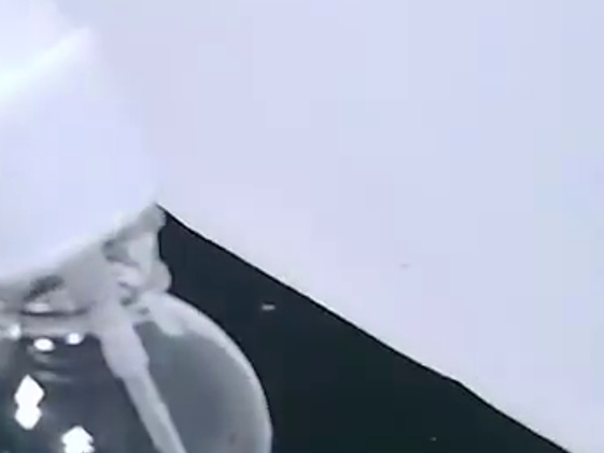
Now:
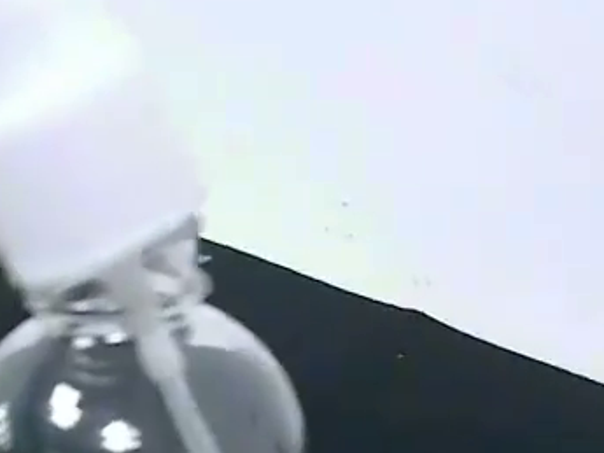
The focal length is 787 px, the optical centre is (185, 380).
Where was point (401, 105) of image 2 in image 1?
[467, 227]
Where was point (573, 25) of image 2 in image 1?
out of view
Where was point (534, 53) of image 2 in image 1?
[592, 205]
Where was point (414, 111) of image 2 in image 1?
[477, 233]
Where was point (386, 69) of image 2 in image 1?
[456, 193]
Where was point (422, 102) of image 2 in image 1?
[486, 227]
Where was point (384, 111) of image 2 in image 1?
[451, 228]
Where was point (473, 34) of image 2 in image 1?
[538, 178]
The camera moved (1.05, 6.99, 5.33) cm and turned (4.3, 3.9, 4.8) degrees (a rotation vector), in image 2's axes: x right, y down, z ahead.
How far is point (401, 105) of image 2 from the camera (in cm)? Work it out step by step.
Match in image 1: (467, 227)
Lens distortion: small
Without the rotation = (467, 227) rotated by (-4.3, -3.9, -4.8) degrees = (394, 270)
Shift in y = 270 - 105 = 165 px
Pixels from centre = 270 - 380 = -110 px
Depth = (focal length * move down - pixels from centre * move ahead) / shift = (787 * 6.99 - (-110) * 5.33) / 165 = (5501.13 - (-586.3)) / 165 = 6087.43 / 165 = 36.9 cm
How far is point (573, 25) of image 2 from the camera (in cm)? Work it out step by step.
Match in image 1: out of view, so can't triangulate
Depth by eye ~ 32.2 cm
